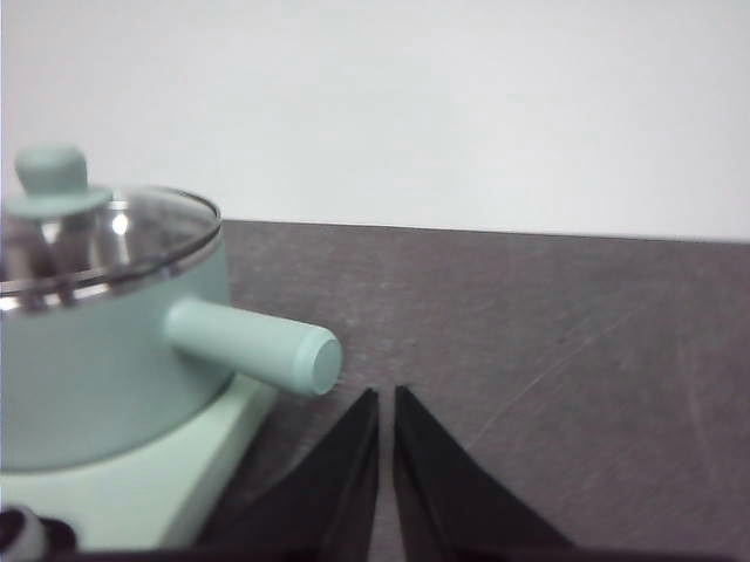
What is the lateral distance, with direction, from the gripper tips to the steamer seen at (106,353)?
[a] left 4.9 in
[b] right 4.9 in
[a] left 4.9 in
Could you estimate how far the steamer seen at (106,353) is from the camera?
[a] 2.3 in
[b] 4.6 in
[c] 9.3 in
[c] 9.3 in
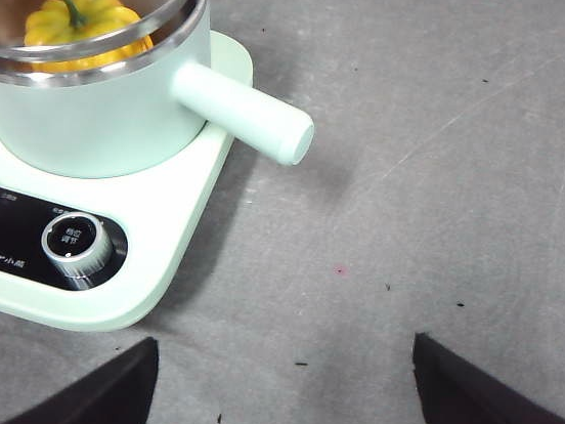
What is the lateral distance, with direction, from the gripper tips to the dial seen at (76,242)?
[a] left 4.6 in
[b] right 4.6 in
[a] left 4.6 in
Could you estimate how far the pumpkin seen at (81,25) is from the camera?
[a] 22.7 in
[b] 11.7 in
[b] 11.7 in
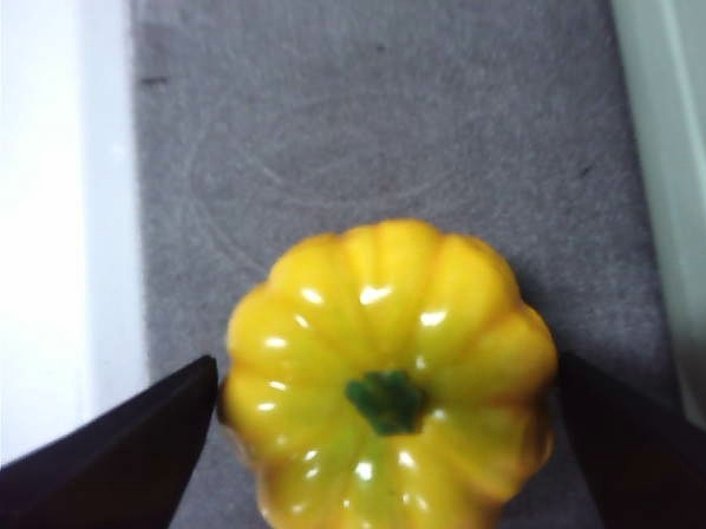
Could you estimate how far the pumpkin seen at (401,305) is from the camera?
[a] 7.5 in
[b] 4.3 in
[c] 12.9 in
[b] 4.3 in
